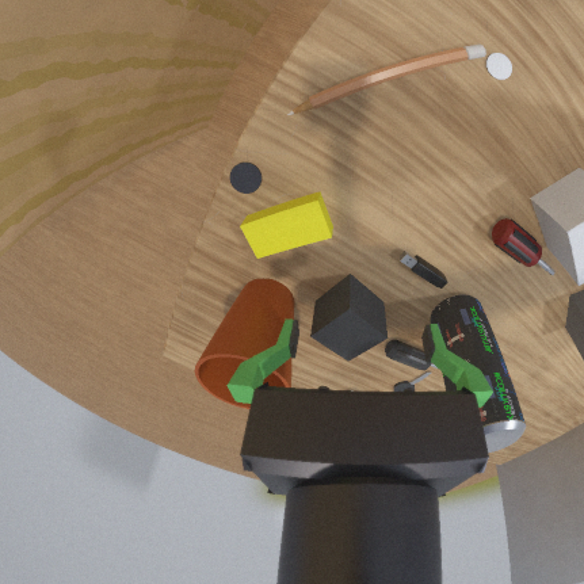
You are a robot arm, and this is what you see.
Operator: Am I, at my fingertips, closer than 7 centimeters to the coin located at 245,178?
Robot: no
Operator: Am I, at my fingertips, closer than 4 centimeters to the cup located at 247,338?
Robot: no
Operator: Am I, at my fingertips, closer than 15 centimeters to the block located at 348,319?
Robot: yes
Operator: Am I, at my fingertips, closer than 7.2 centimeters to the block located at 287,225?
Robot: no
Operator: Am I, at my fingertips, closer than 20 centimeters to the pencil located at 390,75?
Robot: yes
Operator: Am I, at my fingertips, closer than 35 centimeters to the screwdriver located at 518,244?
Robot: yes
